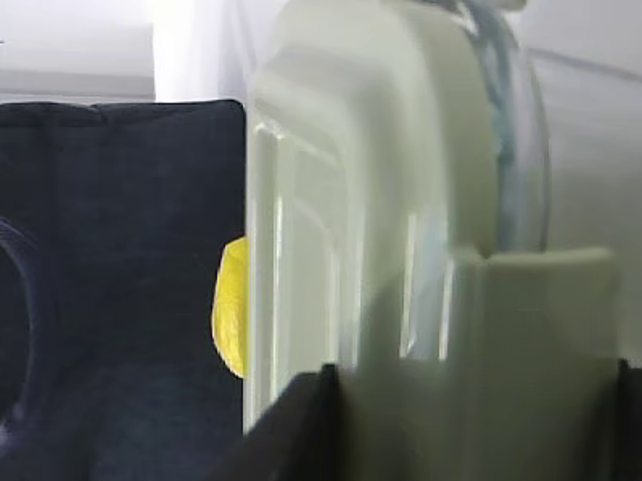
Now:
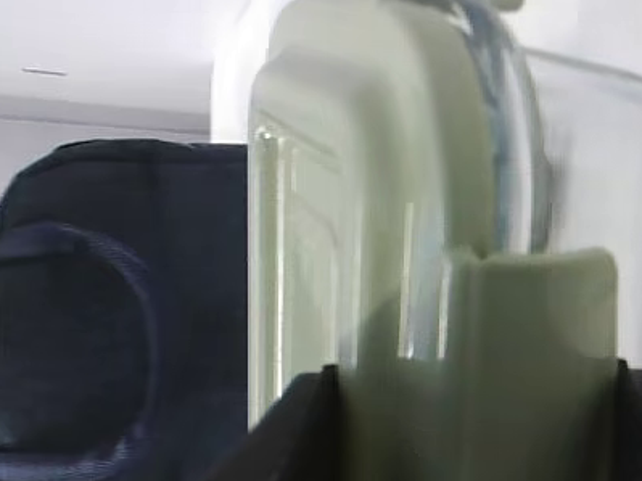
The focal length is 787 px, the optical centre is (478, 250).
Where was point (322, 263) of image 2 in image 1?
moved
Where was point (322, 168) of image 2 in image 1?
moved
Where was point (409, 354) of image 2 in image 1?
moved
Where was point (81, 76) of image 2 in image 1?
[19, 42]
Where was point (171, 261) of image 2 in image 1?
[59, 231]
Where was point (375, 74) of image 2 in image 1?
moved
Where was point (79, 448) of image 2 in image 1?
out of view
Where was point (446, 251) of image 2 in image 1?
moved
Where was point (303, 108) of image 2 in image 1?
moved
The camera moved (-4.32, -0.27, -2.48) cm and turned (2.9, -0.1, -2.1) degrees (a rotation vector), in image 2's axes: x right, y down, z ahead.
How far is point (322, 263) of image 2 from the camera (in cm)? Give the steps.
In image 1: it moved, so can't triangulate
Estimated depth ≈ 13.2 cm
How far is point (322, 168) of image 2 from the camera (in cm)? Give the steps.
In image 1: it moved, so can't triangulate
Estimated depth ≈ 12.4 cm
